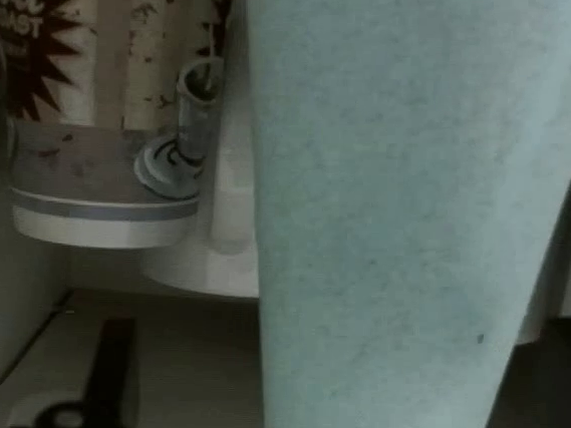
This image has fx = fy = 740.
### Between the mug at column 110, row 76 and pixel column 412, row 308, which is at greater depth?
The mug at column 110, row 76.

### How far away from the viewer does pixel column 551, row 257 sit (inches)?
11.2 inches.

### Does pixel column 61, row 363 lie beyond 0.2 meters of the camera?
Yes.

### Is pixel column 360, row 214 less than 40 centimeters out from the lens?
Yes.

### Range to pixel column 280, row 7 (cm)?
16.7 centimeters.

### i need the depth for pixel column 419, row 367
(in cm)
17.3 centimeters.

